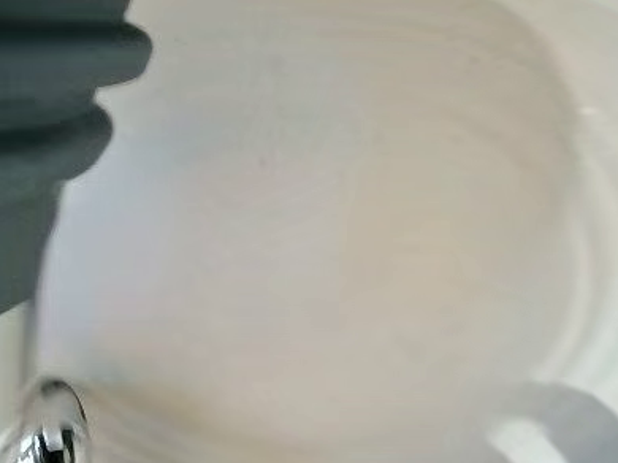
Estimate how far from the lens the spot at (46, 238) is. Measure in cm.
10.3 cm.
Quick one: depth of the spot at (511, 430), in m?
0.199 m.
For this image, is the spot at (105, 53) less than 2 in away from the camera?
No.
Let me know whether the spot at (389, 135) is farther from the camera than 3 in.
Yes.
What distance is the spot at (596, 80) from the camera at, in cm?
13.8 cm.
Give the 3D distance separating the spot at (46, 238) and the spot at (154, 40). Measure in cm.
4.8 cm.
